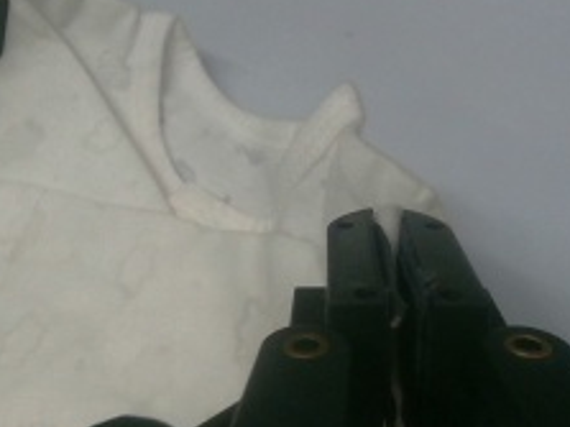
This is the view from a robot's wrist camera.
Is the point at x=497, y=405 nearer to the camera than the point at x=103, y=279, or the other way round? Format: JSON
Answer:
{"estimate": "point at x=497, y=405"}
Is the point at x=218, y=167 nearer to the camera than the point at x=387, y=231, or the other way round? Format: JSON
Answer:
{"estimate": "point at x=387, y=231"}
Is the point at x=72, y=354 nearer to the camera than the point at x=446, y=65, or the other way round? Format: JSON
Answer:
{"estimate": "point at x=72, y=354"}
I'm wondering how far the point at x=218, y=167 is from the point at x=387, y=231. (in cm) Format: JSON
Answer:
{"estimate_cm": 9.5}
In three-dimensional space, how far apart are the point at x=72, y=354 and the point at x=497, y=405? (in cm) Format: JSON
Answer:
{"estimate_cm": 13.0}
